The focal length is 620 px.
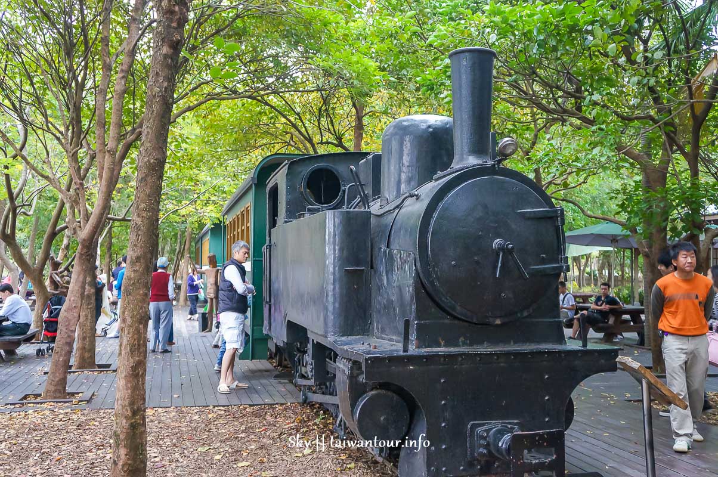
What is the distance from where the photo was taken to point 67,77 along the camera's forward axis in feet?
26.1

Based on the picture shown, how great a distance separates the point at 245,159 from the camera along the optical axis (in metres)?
17.1

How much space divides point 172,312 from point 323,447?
6.18 metres

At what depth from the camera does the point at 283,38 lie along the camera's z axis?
9.09 m

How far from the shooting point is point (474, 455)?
3.56 metres

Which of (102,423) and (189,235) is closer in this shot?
(102,423)

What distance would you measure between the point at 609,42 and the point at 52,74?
6.99m

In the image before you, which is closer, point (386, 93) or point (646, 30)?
point (646, 30)

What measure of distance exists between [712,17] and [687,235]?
2293 mm

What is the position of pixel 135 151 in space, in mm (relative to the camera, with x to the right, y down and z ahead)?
(-4086, -1594, 11273)

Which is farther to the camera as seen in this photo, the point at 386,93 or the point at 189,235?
the point at 189,235

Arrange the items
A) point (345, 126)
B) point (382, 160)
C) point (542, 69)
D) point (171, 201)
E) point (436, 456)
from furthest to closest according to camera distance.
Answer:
point (171, 201), point (345, 126), point (542, 69), point (382, 160), point (436, 456)

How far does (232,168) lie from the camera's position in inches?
696

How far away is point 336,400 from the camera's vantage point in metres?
4.60

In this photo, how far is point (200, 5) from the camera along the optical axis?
7.93m

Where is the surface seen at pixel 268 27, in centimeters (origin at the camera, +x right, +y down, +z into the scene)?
(-129, -302, 885)

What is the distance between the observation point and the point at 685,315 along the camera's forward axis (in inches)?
195

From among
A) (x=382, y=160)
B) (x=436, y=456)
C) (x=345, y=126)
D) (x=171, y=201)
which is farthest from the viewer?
(x=171, y=201)

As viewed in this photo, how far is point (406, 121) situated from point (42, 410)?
185 inches

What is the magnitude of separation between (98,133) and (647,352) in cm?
951

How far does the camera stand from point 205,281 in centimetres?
2131

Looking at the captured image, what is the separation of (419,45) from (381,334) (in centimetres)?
614

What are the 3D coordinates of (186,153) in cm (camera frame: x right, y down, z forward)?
(-324, -160, 1164)
